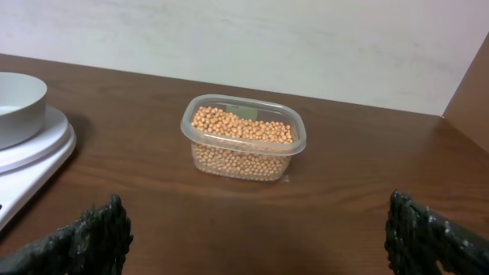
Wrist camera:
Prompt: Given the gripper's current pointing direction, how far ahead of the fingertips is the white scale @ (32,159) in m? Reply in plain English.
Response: 0.165 m in the pointing direction.

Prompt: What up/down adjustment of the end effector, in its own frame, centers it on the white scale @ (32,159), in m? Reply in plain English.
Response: Go 0.072 m down.

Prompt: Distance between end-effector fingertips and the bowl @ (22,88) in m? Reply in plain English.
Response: It measures 0.370 m.

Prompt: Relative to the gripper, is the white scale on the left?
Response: yes

